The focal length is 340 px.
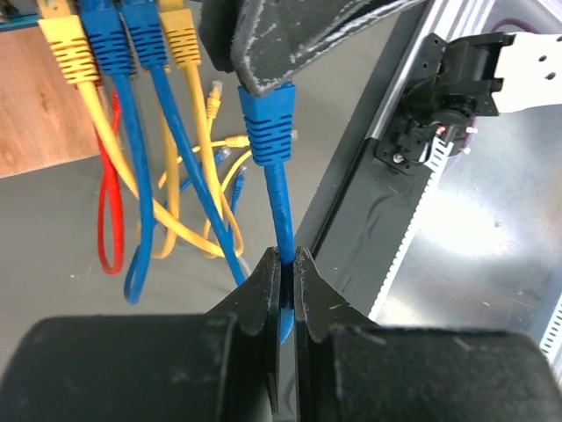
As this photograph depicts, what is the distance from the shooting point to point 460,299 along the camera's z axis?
0.553m

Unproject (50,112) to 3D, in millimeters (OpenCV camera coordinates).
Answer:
(-251, -106, 362)

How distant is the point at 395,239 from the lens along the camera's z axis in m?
0.503

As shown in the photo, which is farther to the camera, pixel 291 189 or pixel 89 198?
pixel 291 189

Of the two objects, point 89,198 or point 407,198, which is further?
point 407,198

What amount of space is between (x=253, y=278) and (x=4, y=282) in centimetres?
40.4

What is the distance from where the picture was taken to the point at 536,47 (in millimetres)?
325

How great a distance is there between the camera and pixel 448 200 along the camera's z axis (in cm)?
52.8

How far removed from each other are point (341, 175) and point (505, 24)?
36.7cm

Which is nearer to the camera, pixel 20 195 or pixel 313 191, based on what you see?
pixel 20 195

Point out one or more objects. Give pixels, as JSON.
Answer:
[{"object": "blue cable", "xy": [279, 211]}]

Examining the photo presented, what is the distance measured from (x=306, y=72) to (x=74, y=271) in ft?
1.224

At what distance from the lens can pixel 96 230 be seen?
39.4 cm

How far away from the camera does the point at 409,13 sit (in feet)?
1.604

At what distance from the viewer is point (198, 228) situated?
427 millimetres

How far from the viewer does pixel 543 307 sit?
0.610 m

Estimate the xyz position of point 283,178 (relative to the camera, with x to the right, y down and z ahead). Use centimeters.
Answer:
(-0.1, -1.0, 10.6)

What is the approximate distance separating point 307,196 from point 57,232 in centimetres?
30.2
